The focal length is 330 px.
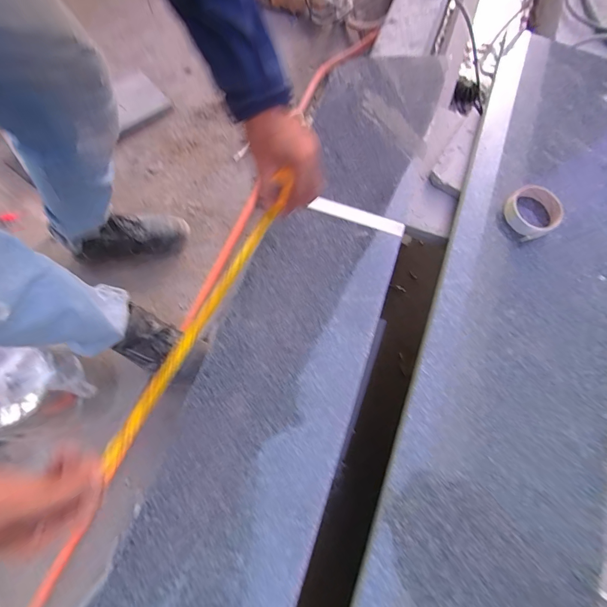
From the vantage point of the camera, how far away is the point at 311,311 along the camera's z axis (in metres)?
0.50

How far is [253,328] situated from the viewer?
1.618 feet

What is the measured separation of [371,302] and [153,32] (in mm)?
1264

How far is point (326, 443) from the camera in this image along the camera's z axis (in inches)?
17.46

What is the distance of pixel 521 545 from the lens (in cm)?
39.9

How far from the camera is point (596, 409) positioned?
17.82 inches

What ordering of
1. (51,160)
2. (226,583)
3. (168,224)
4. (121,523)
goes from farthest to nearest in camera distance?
(168,224), (121,523), (51,160), (226,583)

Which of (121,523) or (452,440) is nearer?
(452,440)

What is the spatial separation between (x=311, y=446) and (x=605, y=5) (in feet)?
3.93

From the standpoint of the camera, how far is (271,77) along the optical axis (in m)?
0.36

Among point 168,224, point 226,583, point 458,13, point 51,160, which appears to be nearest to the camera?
point 226,583

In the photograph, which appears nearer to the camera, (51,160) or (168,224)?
(51,160)

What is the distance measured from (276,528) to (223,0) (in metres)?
0.58

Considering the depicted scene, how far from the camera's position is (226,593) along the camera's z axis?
386 mm

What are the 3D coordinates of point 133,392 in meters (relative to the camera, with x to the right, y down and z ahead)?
(-0.372, 0.196, 0.716)

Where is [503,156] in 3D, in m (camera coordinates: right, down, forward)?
(0.377, -0.277, 0.614)

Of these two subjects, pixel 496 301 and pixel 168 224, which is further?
pixel 168 224

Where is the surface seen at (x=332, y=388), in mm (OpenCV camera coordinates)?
(41, 122, 469)

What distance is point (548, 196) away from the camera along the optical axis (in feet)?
1.74

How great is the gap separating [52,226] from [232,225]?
0.38 m

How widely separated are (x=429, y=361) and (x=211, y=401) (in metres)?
0.31

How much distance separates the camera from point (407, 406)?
1.488ft

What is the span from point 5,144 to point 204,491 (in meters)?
1.13
